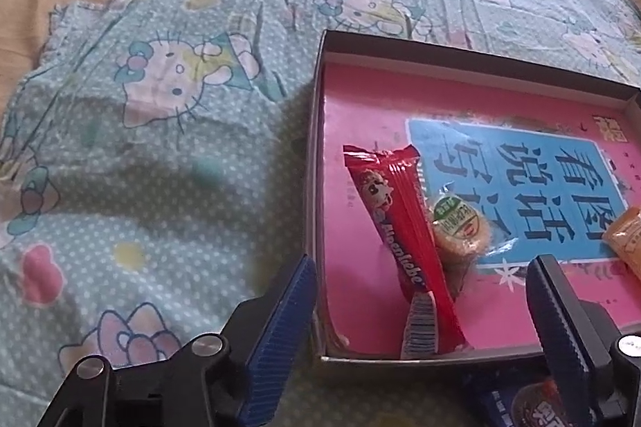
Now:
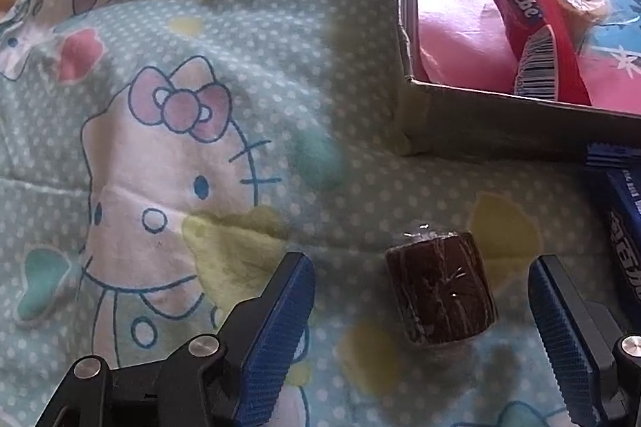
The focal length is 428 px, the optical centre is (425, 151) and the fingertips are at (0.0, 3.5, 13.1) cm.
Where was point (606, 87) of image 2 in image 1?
[487, 309]
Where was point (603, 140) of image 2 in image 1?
[477, 371]
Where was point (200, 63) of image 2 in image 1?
[150, 311]
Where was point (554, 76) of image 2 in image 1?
[435, 332]
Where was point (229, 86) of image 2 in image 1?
[178, 335]
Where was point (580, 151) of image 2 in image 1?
[458, 381]
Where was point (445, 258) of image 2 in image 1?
out of view
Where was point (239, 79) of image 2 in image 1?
[185, 330]
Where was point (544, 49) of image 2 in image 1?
[426, 310]
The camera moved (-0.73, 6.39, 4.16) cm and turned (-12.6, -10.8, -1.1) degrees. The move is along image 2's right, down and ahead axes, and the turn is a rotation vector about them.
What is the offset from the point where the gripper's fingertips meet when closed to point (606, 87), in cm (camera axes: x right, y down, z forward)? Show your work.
In image 1: (487, 309)
Lens distortion: too large to triangulate
Estimated depth ≈ 17.8 cm
Right of the camera ≈ 8.1 cm
Down from the camera ≈ -2.9 cm
From the fingertips = (right, down, depth) - fingertips = (8.1, -2.9, 17.8) - (0.0, 3.5, 13.1) = (8.1, -6.4, 4.7) cm
Is that point where the fingertips would close? no
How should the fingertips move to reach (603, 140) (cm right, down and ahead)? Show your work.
In image 1: (477, 371)
Lens distortion: too large to triangulate
Estimated depth ≈ 14.1 cm
Right of the camera ≈ 6.2 cm
Down from the camera ≈ -0.4 cm
From the fingertips = (right, down, depth) - fingertips = (6.2, -0.4, 14.1) - (0.0, 3.5, 13.1) = (6.2, -3.9, 1.0) cm
Is that point where the fingertips would close? no
